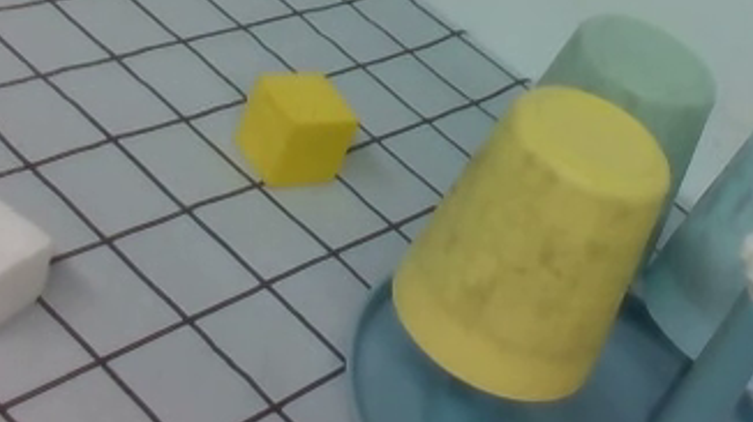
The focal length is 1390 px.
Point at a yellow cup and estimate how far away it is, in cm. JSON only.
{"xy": [516, 277], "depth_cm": 37.3}
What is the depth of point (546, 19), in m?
0.665
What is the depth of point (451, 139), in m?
0.600
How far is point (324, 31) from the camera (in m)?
0.632
